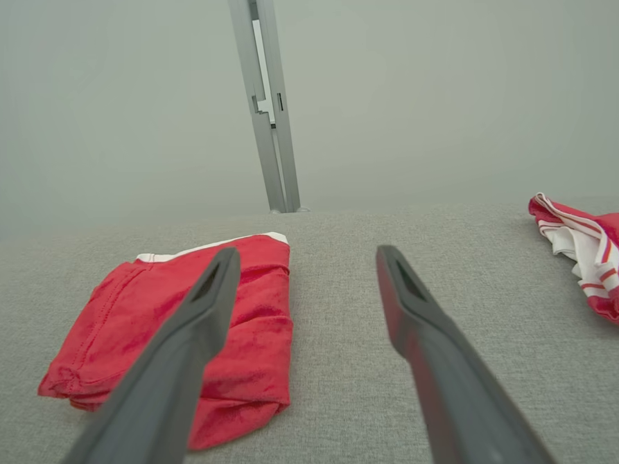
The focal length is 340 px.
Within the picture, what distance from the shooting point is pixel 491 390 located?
0.207 ft

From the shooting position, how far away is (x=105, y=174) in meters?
0.836

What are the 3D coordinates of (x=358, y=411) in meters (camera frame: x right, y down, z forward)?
(0.031, 0.114, 0.219)

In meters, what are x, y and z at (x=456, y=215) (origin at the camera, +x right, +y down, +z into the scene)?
(0.182, -0.021, 0.434)

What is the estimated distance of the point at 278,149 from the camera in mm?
763

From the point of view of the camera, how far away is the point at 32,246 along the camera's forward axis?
51.2 centimetres

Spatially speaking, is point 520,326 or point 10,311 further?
point 10,311

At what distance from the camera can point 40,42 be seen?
69.8 cm

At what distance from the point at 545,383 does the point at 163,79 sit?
79.6cm

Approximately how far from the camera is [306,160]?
76.4 cm

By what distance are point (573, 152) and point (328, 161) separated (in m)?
0.491

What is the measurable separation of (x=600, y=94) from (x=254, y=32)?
66.6 cm

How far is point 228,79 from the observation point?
0.699 metres

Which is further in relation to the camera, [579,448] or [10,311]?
[10,311]

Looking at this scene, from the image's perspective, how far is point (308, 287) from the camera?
1.069ft

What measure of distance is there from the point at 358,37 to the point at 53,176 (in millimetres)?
821

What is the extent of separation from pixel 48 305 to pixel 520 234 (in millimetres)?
512

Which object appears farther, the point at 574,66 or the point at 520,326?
the point at 574,66

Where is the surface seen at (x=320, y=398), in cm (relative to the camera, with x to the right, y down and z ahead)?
(0.7, 11.1, 22.8)

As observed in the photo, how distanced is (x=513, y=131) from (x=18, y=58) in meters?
1.081

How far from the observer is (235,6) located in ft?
2.086

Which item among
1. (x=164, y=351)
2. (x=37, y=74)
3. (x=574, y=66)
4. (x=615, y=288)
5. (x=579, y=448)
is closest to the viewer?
(x=164, y=351)

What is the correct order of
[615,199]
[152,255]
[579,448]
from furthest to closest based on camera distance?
[615,199] → [152,255] → [579,448]
